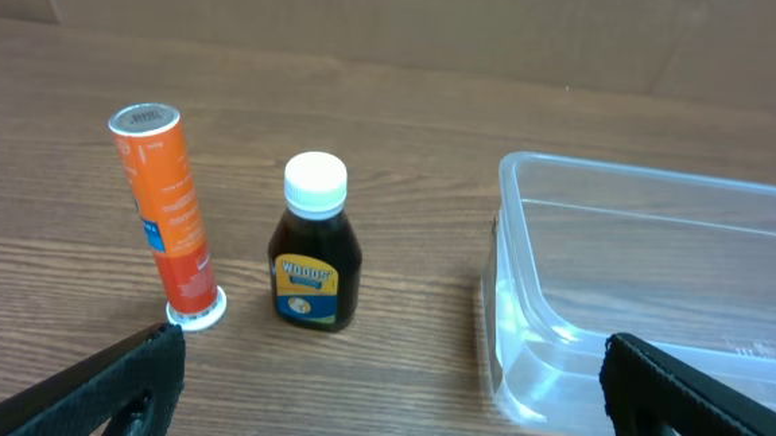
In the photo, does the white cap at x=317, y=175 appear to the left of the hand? Yes
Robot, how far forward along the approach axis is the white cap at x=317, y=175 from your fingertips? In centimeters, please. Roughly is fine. 12 cm
